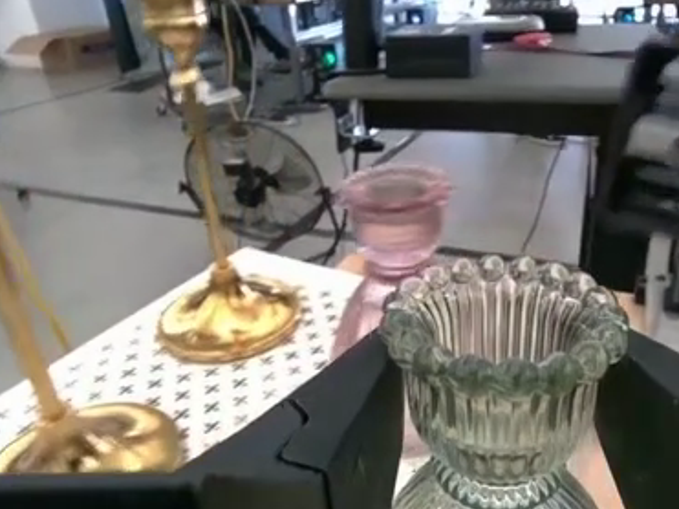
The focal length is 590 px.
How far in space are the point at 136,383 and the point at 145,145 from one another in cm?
389.8

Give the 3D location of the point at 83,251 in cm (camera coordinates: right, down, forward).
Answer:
(-105.8, -1.5, 268.7)

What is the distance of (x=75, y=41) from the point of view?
19.189ft

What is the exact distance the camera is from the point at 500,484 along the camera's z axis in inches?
3.58

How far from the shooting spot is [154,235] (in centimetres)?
277.3

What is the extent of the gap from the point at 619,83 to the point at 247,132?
1809mm

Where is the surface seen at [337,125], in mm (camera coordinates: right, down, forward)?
(0, -172, 792)

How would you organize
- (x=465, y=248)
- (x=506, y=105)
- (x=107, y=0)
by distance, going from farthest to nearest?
(x=107, y=0) > (x=465, y=248) > (x=506, y=105)

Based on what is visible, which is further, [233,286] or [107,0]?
[107,0]

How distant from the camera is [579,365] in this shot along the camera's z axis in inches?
3.16

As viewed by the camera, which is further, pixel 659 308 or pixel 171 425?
pixel 659 308

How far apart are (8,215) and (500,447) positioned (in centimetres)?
345.7

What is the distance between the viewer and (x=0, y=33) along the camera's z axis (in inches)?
224.08

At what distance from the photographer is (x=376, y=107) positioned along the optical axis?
28.74 inches

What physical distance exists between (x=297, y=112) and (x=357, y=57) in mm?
3412

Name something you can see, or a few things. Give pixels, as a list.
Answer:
- greenish-grey glass candle stick holder (496, 378)

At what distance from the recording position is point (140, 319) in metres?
0.307

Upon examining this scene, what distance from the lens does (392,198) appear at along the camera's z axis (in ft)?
0.643
